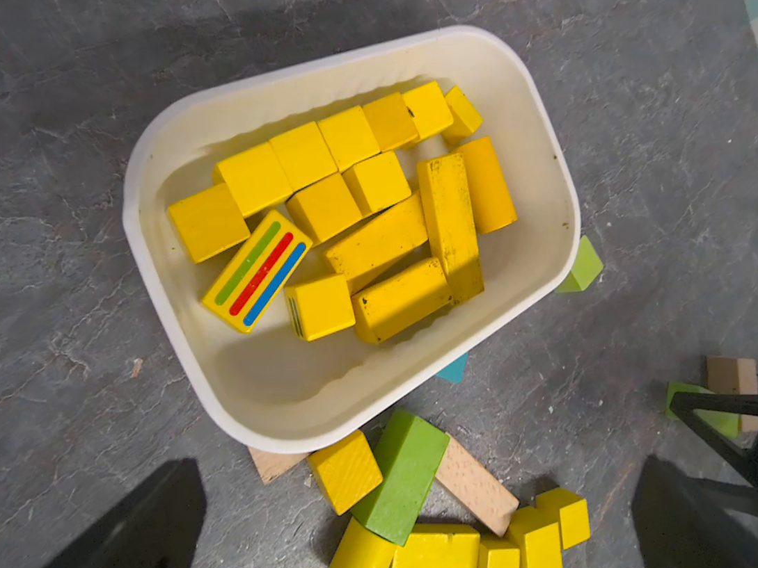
**Nudging the small bright yellow wooden block at (253, 175) sideways with fingers on its right side in the camera's view: toward the gripper or away from the gripper?
a) away from the gripper b) toward the gripper**
a) away from the gripper

**Was the camera aimed too far right to have the small bright yellow wooden block at (253, 175) centred?
a) no b) yes**
b) yes

**With pixel columns counted from the left edge, is the centre column minus the small yellow cube at (207, 215)'s column negative or positive?
a) positive b) negative**
a) positive

